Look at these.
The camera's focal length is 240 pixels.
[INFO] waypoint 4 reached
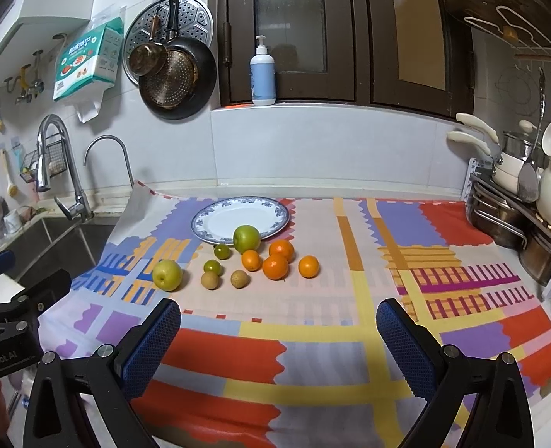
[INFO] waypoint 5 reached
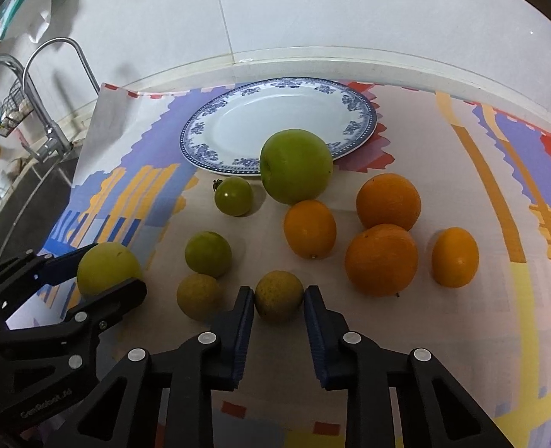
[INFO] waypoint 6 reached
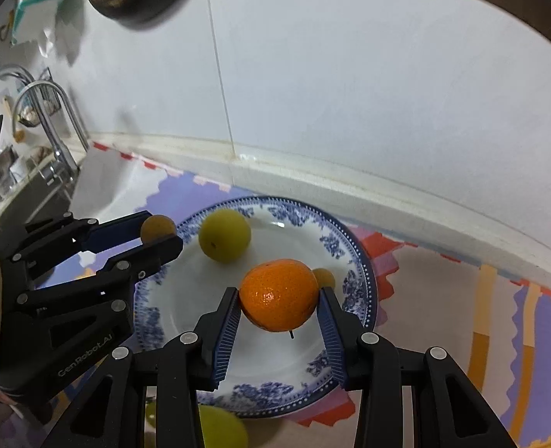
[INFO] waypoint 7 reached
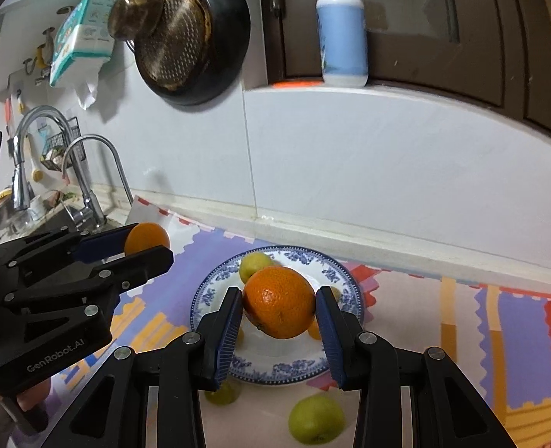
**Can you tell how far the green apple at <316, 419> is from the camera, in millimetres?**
Roughly 140 mm.

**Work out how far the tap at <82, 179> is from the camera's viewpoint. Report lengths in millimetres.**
Roughly 476 mm.

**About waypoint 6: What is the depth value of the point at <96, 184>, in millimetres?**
Roughly 294 mm.

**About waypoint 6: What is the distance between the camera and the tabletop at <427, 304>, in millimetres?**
Roughly 178 mm.

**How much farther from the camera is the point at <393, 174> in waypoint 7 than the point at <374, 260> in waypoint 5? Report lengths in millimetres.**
159 mm.

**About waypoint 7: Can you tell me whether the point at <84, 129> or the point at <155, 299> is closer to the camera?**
The point at <155, 299>.

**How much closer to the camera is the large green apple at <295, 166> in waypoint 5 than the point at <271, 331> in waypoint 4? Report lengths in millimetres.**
145 mm.

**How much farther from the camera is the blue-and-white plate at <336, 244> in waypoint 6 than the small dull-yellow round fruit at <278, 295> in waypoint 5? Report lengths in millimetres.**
107 mm.

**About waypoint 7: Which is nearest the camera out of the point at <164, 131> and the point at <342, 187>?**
The point at <342, 187>.

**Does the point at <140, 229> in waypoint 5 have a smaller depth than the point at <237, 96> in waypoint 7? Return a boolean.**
True

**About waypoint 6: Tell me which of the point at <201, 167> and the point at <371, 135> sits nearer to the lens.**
The point at <371, 135>.

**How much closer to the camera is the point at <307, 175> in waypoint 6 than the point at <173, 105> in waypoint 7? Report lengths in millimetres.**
105 mm.

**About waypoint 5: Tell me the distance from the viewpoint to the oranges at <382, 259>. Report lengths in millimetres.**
Roughly 106 mm.

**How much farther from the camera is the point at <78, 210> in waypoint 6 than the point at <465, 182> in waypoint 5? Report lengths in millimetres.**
116 mm.

